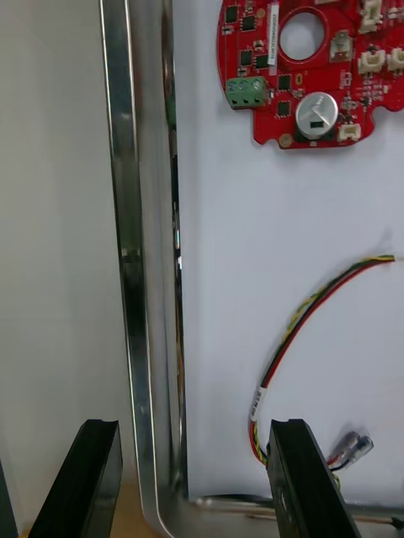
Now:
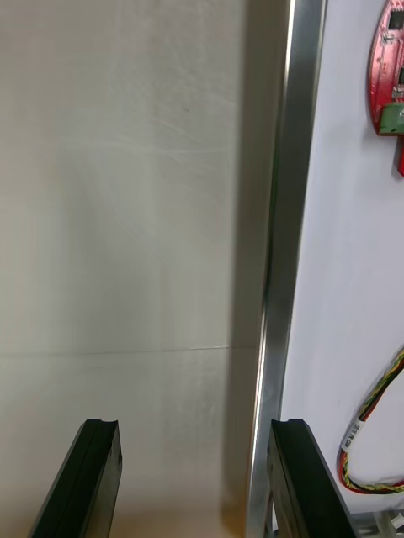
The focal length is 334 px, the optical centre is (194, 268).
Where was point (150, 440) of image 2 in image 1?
out of view
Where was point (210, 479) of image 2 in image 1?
out of view
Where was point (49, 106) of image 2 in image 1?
out of view
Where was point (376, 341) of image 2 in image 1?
out of view
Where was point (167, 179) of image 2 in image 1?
out of view
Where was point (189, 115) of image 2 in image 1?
out of view
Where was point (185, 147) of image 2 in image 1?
out of view
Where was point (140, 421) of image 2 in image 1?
out of view
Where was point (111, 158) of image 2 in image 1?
out of view
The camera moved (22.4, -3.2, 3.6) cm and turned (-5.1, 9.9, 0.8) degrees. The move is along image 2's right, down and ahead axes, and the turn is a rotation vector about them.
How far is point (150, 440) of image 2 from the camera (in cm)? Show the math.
Same point in image 1: out of view, so can't triangulate
Depth ~ 18.8 cm
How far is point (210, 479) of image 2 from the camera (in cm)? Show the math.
Same point in image 1: out of view, so can't triangulate
Depth ~ 20.3 cm
